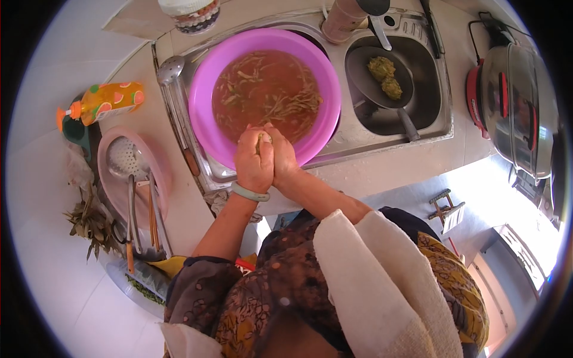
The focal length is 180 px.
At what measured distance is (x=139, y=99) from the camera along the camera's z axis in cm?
32.7

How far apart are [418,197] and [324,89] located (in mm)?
1279

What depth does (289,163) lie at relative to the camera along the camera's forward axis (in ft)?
1.064

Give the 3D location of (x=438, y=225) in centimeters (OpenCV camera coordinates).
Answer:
(141.1, 46.5, 119.5)

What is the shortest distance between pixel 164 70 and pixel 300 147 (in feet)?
1.247

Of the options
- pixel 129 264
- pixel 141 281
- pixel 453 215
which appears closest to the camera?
pixel 129 264

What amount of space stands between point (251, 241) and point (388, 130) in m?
0.633

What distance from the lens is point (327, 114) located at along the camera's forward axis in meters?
0.384

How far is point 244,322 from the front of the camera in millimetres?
157

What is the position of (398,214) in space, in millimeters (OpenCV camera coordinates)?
(182, 63, 247)

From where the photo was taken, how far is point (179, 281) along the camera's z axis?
207 mm

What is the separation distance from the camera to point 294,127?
1.487 feet

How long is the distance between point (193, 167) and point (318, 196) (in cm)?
32.2

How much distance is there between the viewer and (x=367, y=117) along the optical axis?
47.8 centimetres

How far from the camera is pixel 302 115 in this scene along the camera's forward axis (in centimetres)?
43.9

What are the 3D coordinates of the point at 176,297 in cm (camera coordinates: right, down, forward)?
(-16.2, 18.4, 19.2)

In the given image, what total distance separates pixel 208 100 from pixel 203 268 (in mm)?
378

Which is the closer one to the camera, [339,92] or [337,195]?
[337,195]

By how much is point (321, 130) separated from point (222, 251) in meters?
0.319

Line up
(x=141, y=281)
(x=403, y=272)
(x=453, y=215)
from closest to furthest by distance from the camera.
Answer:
(x=403, y=272), (x=141, y=281), (x=453, y=215)

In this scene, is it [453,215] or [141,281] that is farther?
[453,215]

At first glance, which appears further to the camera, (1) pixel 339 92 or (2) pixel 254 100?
(2) pixel 254 100

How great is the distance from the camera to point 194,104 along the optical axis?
1.247 ft
